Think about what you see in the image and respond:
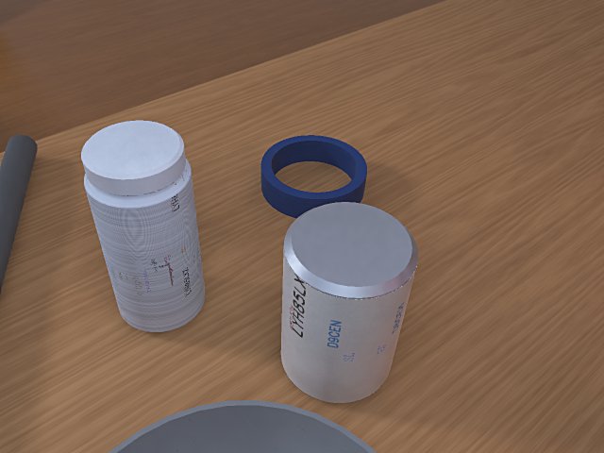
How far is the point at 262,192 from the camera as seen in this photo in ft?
1.672

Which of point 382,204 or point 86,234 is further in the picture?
point 382,204

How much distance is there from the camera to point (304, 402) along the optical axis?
0.362 meters

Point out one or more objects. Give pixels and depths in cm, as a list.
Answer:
- can [343, 299]: 29.0 cm

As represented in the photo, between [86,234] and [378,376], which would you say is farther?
[86,234]

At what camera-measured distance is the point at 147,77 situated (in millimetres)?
2333

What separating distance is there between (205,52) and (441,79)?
202.0 centimetres

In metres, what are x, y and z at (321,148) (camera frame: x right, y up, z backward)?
(0.018, 0.073, -0.538)

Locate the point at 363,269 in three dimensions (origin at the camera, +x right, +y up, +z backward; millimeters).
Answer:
(32, -22, -297)

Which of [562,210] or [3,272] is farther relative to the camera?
[562,210]

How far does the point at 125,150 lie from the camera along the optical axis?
1.044ft

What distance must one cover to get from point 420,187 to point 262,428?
0.291m

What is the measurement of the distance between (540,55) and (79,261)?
615 millimetres

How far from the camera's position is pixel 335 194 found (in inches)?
18.75

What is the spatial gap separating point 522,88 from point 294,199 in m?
0.358

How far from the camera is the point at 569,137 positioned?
599mm

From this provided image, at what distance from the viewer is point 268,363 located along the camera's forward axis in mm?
381

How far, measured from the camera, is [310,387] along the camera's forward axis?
13.92 inches
